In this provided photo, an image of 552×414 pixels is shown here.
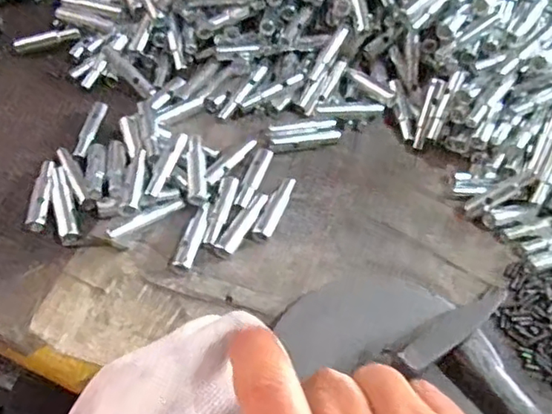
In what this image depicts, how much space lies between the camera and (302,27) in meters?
0.43

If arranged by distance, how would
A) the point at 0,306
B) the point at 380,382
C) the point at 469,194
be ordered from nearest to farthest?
the point at 380,382 < the point at 0,306 < the point at 469,194

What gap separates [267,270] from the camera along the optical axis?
0.34m

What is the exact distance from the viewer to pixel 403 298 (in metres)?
0.33

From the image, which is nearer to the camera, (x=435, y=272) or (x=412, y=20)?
(x=435, y=272)

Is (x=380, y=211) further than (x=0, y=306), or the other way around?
(x=380, y=211)

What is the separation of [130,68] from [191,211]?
138mm

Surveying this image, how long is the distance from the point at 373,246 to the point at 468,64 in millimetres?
151

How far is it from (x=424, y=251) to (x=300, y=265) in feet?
0.27

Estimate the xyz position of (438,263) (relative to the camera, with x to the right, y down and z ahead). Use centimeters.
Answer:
(10.1, 3.5, 35.3)

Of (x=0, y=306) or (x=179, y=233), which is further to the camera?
(x=179, y=233)

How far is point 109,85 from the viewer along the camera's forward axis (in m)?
0.42

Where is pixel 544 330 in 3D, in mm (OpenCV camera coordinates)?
(152, 70, 320)

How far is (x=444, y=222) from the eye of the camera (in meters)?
0.37

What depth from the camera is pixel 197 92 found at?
42.2cm

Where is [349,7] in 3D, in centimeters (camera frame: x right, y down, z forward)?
(5.3, -14.3, 40.5)

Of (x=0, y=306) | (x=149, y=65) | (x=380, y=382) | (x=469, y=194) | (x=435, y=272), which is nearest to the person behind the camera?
(x=380, y=382)

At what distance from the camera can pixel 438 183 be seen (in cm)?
39.3

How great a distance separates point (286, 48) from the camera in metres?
0.43

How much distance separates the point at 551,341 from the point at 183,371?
209 millimetres

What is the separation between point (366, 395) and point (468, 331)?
12.0cm

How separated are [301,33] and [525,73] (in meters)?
0.16

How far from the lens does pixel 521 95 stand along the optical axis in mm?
390
